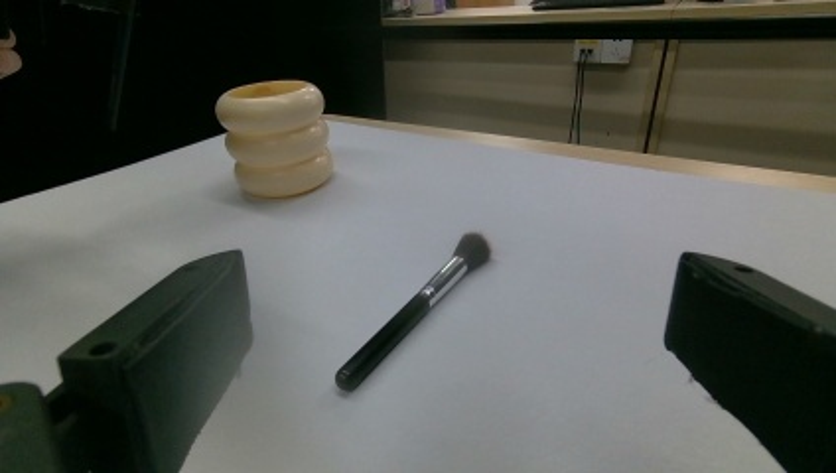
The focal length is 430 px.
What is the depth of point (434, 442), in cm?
19.1
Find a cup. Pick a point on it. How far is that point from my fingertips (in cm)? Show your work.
Where the fingertips would meet: pixel (451, 261), depth ≈ 11.2 cm
Cup: pixel (275, 138), depth ≈ 39.7 cm
Forward = object depth - fingertip depth = 39.7 - 11.2 = 28.5 cm
Right of the fingertips ≈ -14.1 cm
Down from the fingertips ≈ -9.7 cm
Straight-line distance = √(forward² + right² + down²) = √(28.5² + (-14.1)² + (-9.7)²) = 33.2 cm
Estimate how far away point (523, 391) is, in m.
0.21
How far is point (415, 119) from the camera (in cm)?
185.4
